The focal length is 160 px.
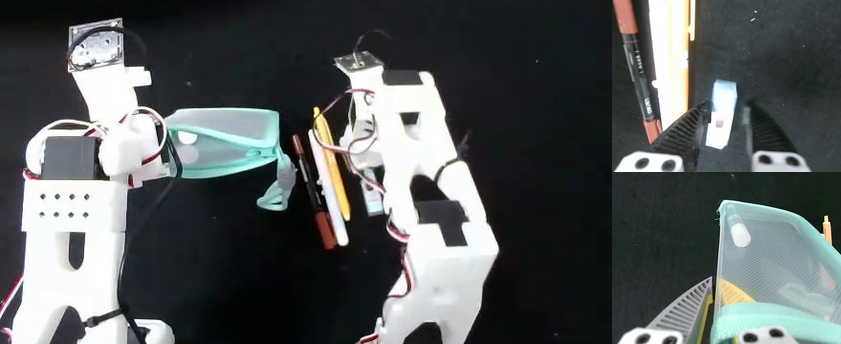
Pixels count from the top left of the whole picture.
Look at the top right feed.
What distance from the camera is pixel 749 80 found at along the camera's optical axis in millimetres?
125

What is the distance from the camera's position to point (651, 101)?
0.444 feet

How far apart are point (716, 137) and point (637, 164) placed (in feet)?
0.232

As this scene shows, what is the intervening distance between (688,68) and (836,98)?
0.118 metres

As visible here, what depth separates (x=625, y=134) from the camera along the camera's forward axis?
0.542 ft

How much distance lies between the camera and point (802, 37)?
0.106 m

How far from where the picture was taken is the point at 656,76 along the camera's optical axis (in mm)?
119

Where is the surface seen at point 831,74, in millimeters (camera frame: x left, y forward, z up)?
(-77, 118, 7)

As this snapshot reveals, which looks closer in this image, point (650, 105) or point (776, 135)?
point (776, 135)

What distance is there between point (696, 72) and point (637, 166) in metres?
0.071

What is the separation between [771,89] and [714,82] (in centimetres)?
4.5

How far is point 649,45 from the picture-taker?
11.4 cm

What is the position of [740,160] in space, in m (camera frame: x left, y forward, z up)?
(-0.018, 0.175, -0.082)

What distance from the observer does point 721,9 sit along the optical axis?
100mm

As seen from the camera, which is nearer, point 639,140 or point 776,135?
point 776,135

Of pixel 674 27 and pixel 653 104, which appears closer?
pixel 674 27

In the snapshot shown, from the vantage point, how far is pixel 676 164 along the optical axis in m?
0.073
